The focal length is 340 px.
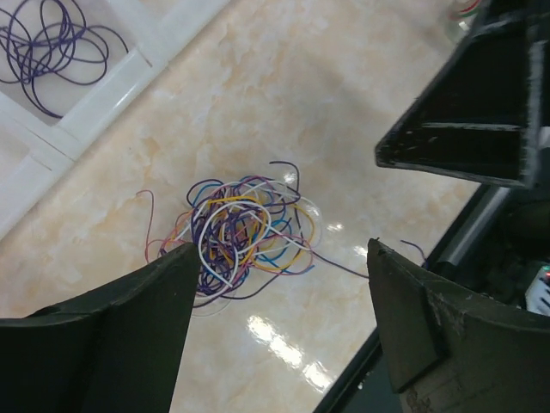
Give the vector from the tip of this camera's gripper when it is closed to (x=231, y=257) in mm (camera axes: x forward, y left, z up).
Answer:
(114, 38, -20)

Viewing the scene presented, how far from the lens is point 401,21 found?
0.372 meters

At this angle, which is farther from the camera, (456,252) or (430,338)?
(456,252)

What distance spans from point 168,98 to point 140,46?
0.055m

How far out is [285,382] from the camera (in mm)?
306

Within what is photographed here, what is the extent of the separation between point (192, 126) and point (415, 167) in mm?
224

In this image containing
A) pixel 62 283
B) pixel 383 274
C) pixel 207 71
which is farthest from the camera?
pixel 207 71

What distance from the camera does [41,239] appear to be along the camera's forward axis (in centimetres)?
29.3

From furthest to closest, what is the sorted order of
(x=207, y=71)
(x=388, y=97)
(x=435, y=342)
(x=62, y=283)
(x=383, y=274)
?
(x=388, y=97) > (x=207, y=71) > (x=62, y=283) > (x=383, y=274) > (x=435, y=342)

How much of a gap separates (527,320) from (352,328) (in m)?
0.274

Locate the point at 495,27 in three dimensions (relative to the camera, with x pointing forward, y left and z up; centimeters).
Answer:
(12.7, -8.3, 6.8)

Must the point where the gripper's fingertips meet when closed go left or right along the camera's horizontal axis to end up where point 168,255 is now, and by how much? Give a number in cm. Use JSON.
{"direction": "left", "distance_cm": 4.2}

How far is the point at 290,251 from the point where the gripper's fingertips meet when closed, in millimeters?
174

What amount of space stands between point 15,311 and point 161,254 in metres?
0.128

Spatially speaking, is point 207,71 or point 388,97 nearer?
point 207,71

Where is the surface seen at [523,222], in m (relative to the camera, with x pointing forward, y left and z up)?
(0.320, -0.236, -0.015)

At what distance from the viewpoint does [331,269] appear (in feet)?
1.065

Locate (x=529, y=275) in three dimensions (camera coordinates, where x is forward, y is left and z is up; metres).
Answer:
(0.341, -0.258, -0.071)

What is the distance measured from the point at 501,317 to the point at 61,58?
1.249 feet

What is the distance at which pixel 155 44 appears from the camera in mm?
287

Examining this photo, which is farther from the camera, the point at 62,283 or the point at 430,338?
the point at 62,283

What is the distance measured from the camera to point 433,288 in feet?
0.297

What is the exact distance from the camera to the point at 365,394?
31.1 cm

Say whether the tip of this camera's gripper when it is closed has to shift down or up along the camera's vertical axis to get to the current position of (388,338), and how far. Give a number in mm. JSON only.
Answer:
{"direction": "down", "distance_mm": 27}

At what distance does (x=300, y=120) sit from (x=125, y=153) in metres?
0.172

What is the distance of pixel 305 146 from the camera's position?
33.7 centimetres

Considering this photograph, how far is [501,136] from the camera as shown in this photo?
0.140 metres
